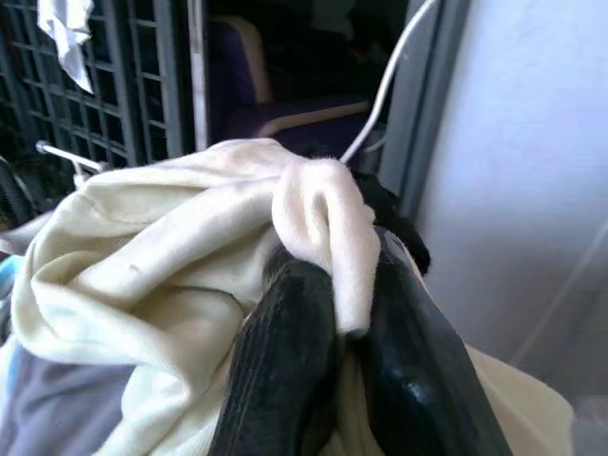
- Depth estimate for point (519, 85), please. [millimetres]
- Approximately 584 mm.
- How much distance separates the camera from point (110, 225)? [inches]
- It's roughly 4.2 in from the lens.
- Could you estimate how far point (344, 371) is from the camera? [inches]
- Close to 2.5 in.
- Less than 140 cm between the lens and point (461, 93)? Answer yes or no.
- yes
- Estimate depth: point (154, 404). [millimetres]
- 79 mm, roughly.
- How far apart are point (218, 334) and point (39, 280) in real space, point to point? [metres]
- Just about 0.048 m.
